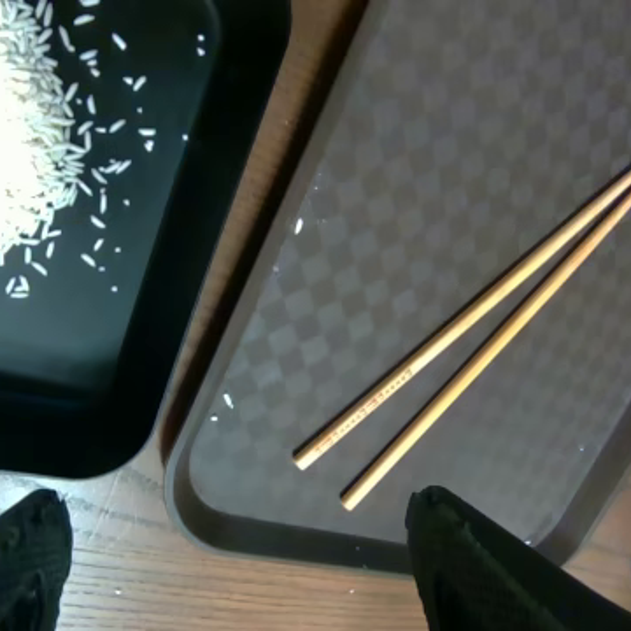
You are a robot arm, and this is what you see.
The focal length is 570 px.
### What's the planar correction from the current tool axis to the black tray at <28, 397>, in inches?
3.2 in left / 2.3 in down

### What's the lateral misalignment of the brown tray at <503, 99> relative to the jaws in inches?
4.8 in right

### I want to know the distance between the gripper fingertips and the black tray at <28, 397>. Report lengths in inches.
6.2 in

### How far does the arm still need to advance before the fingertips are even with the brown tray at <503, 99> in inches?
8.0 in

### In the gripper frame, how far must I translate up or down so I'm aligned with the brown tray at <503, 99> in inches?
1.9 in up

